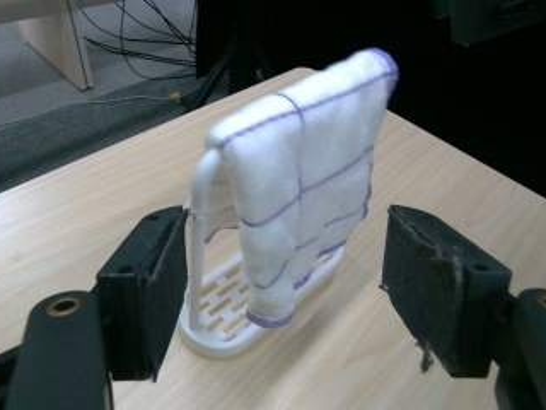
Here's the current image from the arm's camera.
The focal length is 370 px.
The camera sees point <82, 251> at a depth of thirty-two centimetres.
Point <72, 149> is at a depth of one hundred twenty-nine centimetres.
In camera coordinates, point <174, 383> has a depth of twenty-six centimetres.
Point <304, 152> sits eighteen centimetres from the camera.
Point <476, 281> appears at a camera distance of seven centimetres.
The distance separating point <72, 149> and point <255, 257> is roughly one hundred thirty-four centimetres.
In camera coordinates, point <255, 257> has a depth of eighteen centimetres.
